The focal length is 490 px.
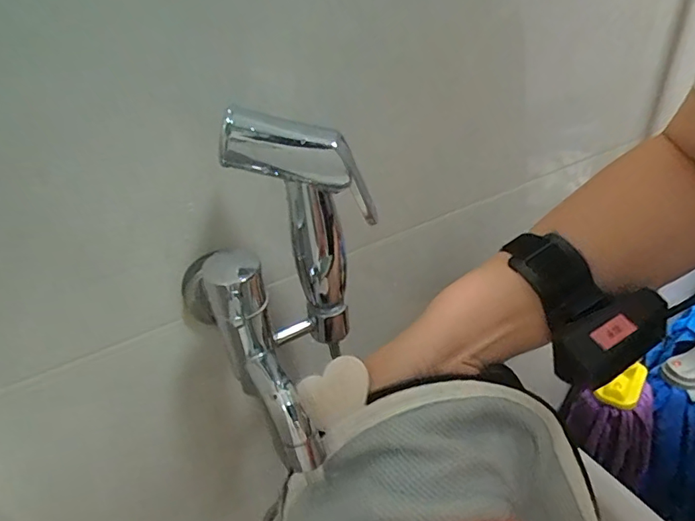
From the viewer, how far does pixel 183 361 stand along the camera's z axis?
1.060ft

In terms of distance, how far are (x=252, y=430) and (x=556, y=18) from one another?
1.266 feet

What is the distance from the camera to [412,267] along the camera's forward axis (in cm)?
40.3

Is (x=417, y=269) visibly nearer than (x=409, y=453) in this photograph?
No

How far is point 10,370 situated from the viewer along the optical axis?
0.271 metres

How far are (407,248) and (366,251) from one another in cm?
4.0

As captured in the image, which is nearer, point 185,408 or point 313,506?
point 313,506

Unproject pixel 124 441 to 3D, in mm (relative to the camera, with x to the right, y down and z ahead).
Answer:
(-149, 121, 328)

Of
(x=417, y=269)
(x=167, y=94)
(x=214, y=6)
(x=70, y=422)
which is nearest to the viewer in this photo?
(x=214, y=6)

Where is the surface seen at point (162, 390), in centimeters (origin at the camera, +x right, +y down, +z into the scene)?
(-12.2, 8.6, 32.5)

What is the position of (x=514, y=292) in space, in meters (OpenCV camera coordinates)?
(0.103, 0.020, 0.302)

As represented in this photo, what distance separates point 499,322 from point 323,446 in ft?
0.420

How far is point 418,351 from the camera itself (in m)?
0.290

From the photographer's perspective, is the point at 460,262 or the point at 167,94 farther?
the point at 460,262

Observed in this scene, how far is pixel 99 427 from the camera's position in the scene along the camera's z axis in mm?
313

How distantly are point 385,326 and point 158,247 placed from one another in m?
0.202

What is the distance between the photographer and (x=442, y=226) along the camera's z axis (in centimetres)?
40.1

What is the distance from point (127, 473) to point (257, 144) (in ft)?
0.844

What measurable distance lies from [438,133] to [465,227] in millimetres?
94

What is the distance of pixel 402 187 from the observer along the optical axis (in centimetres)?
36.4

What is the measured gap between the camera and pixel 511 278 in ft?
0.998

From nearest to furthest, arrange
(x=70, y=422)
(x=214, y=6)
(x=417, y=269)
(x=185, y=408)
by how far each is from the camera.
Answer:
(x=214, y=6) < (x=70, y=422) < (x=185, y=408) < (x=417, y=269)

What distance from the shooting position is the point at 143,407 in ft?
1.061
